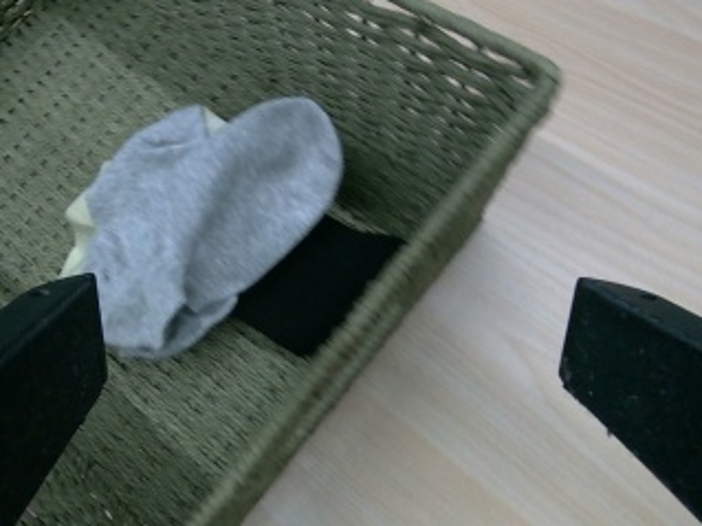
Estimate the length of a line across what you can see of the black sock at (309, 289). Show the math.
Actual span ~ 7.3 cm
Edge pixels: (267, 335), (363, 232)
Apparent span = sqrt((363 - 267)**2 + (335 - 232)**2) = 141 px
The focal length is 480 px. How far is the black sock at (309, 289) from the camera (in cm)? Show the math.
Depth = focal length * actual span / apparent span = 480 * 7.3 / 141 = 24.9 cm
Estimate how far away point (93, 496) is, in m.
0.243
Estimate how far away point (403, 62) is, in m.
0.210
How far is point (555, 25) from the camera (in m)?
0.301
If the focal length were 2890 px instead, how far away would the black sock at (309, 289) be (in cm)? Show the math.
Depth = focal length * actual span / apparent span = 2890 * 7.3 / 141 = 149.6 cm
